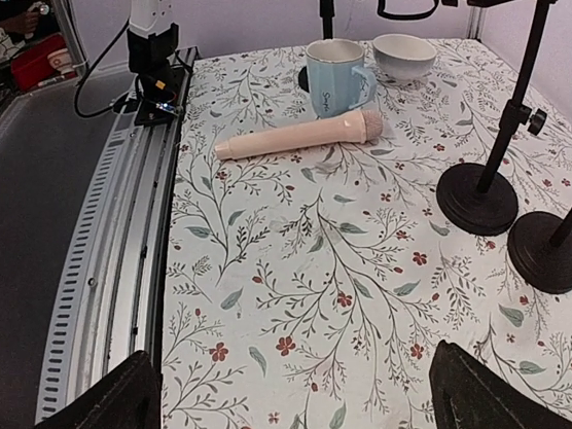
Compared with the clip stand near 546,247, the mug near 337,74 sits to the left in the photo.
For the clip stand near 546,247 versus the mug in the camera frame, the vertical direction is down.
